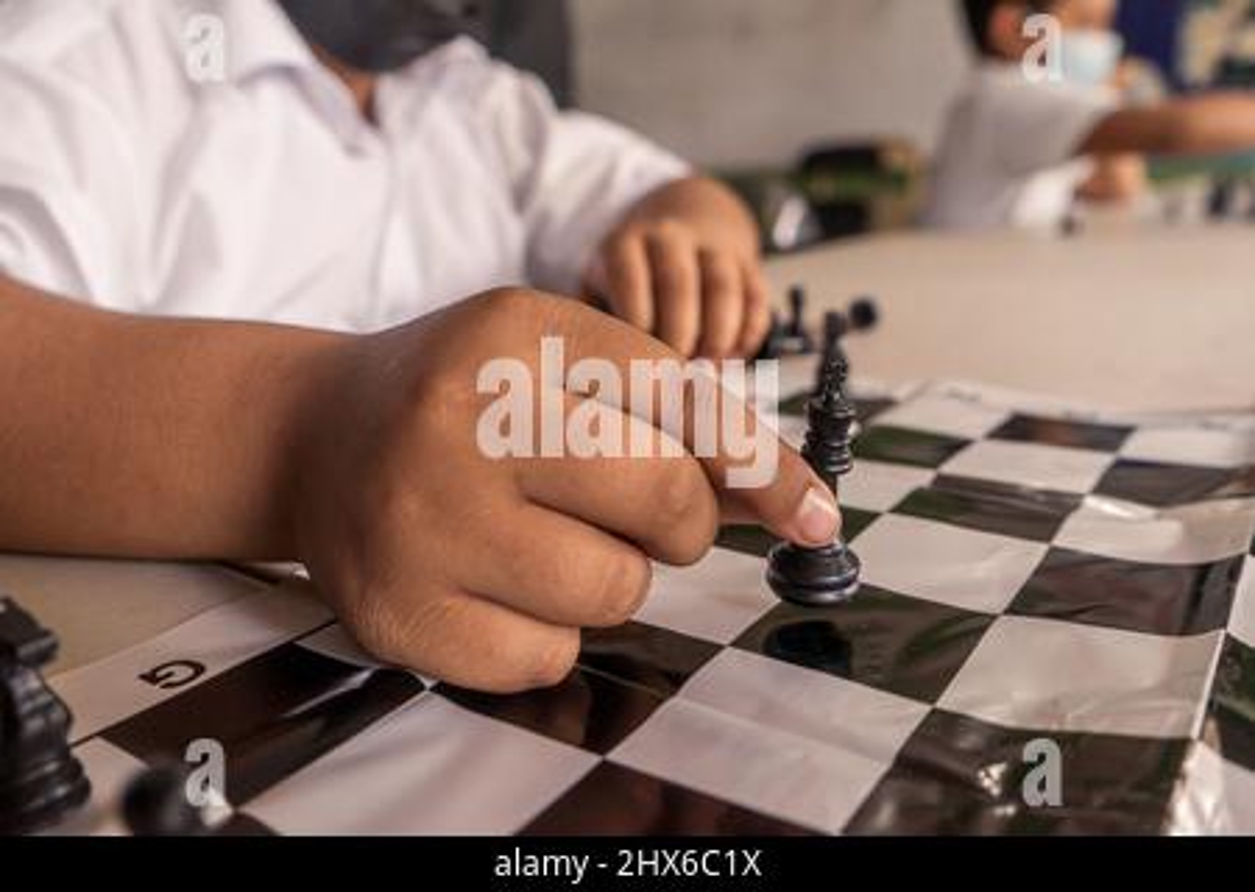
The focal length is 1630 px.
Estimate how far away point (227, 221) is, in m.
0.580
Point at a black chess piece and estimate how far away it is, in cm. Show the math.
Position in the image: (829, 464)
Edges: (810, 606), (838, 360)
Span in pixels = sqrt((838 - 810)^2 + (606 - 360)^2) = 248 px
Physical span ≈ 6.0 cm
Distance = focal length * physical span / span in pixels = 1630 * 6.0 / 248 = 39.4 cm
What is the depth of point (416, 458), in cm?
34.3
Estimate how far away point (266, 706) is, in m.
0.358
